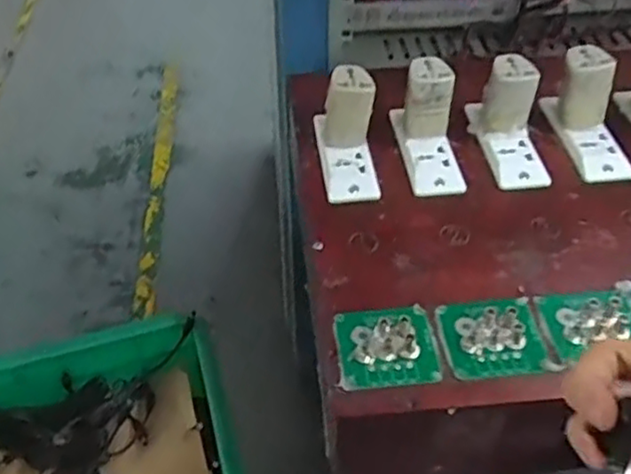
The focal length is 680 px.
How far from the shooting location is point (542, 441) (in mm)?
496

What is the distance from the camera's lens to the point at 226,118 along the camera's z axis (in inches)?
73.83

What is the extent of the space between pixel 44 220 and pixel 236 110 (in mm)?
580

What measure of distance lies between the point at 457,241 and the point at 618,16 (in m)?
0.48

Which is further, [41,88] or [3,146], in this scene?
[41,88]

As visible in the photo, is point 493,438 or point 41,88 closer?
point 493,438

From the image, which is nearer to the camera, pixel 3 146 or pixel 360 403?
pixel 360 403

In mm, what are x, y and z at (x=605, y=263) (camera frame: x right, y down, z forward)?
(222, 20, 533)

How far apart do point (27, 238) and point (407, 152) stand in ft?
3.93

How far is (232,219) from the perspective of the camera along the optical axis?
156.8cm

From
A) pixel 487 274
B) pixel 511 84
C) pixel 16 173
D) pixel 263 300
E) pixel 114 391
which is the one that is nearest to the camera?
pixel 487 274

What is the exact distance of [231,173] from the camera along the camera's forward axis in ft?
5.58

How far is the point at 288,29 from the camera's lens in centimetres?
79.4

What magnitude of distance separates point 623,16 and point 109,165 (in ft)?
4.49

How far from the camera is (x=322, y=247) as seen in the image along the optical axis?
1.791 feet

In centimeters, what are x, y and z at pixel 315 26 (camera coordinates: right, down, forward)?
(0.0, -23.9, 76.8)

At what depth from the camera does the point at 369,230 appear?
1.863 ft

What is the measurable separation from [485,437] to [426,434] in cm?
4.6

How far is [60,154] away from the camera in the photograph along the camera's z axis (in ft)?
5.85

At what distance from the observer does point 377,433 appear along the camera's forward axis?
1.519 ft

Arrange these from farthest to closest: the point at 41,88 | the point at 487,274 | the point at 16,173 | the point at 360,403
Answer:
the point at 41,88 > the point at 16,173 > the point at 487,274 > the point at 360,403

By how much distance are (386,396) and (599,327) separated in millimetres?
159

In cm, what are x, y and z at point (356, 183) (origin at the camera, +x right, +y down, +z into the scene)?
(3.5, -4.7, 59.6)
